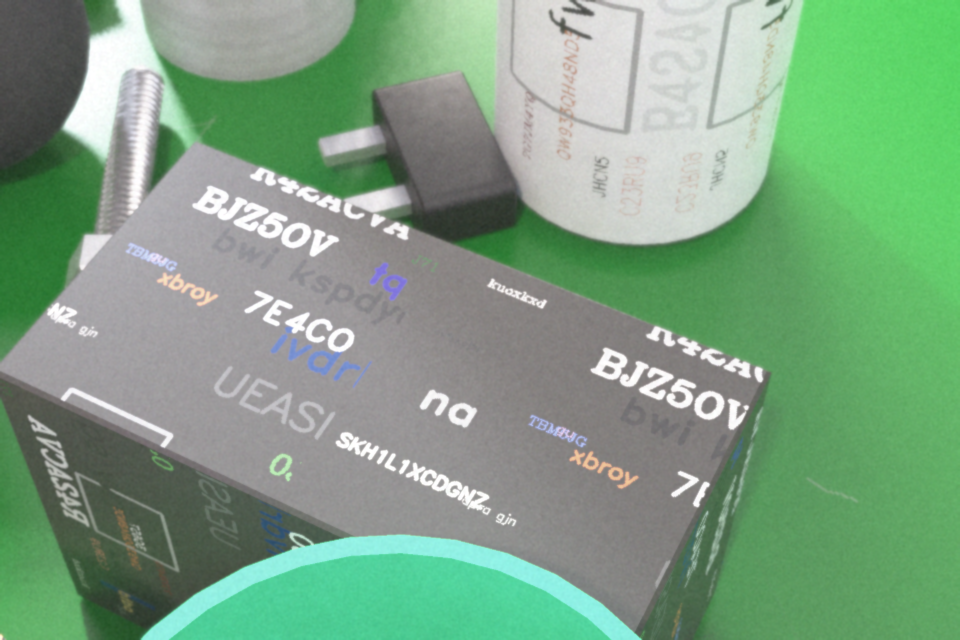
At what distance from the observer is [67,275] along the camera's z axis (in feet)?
1.243

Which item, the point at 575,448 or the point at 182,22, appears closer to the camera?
the point at 575,448

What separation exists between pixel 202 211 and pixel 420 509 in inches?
3.02

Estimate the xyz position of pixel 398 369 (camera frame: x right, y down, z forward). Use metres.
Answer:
(-0.014, 0.009, 0.275)

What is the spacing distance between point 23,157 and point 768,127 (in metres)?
0.183

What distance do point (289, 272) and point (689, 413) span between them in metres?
0.076

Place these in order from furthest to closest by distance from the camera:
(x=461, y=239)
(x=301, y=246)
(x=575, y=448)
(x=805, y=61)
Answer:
1. (x=805, y=61)
2. (x=461, y=239)
3. (x=301, y=246)
4. (x=575, y=448)

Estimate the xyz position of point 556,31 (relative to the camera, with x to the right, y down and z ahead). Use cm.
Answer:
(1.7, -6.3, 34.9)

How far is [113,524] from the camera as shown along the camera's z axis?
0.978 ft

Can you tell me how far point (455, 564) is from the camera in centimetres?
23.0

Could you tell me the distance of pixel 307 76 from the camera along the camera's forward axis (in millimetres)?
436

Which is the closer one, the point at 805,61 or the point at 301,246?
the point at 301,246

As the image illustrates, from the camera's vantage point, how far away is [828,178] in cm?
41.4

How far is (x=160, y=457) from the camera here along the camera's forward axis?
0.873 feet

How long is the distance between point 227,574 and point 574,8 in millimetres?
140

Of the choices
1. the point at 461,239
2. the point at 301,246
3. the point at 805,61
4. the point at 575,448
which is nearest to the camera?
the point at 575,448

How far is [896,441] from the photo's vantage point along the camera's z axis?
1.193 feet

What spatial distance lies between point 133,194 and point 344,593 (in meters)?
0.183

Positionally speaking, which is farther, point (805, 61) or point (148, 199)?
point (805, 61)

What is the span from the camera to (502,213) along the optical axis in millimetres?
394

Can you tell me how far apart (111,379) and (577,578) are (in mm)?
87

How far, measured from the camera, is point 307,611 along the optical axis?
0.236 meters

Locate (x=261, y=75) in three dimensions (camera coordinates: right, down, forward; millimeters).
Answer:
(-59, -67, 434)
